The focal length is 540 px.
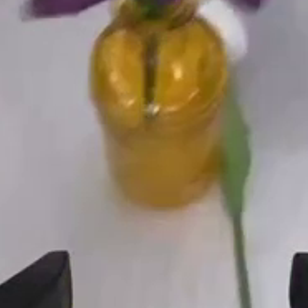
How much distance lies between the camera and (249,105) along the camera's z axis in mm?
344

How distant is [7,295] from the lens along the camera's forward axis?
80 mm

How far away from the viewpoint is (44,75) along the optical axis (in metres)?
0.36

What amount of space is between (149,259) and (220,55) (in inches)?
4.81

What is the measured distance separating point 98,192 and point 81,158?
0.03m

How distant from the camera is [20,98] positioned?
13.92 inches

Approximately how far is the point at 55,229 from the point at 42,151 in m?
0.05

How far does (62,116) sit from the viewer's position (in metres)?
0.34

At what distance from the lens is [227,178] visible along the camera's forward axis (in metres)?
0.31

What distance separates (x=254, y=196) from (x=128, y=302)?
9.5 cm

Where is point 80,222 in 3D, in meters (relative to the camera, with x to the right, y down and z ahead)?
(-0.043, 0.040, 0.308)

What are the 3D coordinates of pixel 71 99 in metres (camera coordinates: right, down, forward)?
(-0.054, -0.035, 0.351)

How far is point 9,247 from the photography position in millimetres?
302

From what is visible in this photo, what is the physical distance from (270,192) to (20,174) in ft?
0.49

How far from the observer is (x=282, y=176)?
1.043ft

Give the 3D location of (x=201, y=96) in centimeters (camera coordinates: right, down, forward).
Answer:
(2.0, -2.4, 23.3)

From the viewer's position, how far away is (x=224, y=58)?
23.3 centimetres

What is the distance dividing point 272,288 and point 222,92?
0.376ft
